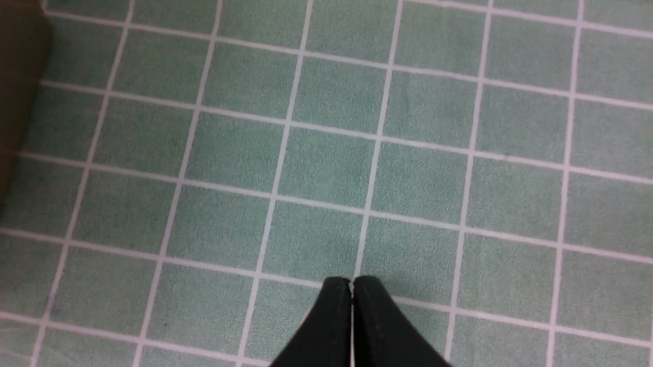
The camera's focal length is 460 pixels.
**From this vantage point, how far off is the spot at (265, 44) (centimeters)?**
25.1

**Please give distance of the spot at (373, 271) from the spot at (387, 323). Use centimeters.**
14.1

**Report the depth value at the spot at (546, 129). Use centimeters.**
24.3

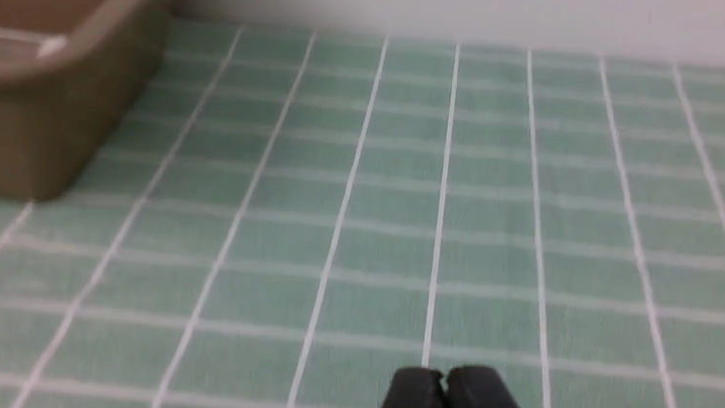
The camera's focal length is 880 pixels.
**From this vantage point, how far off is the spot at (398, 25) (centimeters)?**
59.6

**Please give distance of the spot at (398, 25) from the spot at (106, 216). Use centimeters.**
25.8

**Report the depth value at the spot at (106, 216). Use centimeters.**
42.4

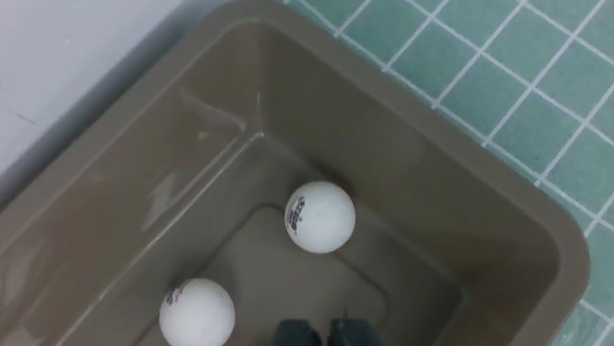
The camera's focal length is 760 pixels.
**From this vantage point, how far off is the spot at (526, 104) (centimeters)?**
48.4

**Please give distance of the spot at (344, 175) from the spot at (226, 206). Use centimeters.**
7.2

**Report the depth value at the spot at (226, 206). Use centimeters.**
45.1

